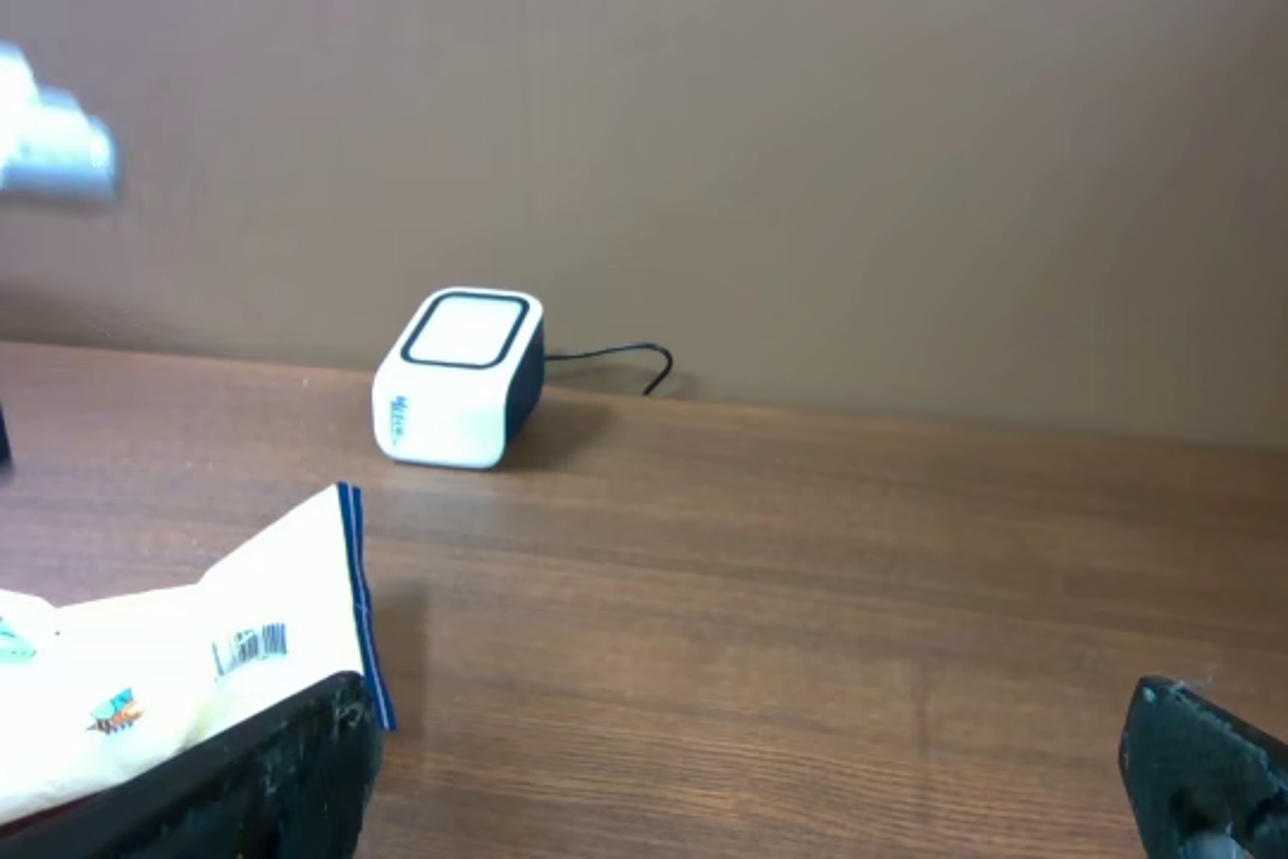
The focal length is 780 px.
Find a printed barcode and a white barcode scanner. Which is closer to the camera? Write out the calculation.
Printed barcode: at (251, 645), depth ≈ 30.3 cm
White barcode scanner: at (459, 382), depth ≈ 49.3 cm
Comparison: 30.3 < 49.3
Closer: printed barcode
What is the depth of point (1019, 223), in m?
0.56
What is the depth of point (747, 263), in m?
0.59
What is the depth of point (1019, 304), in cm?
58.8
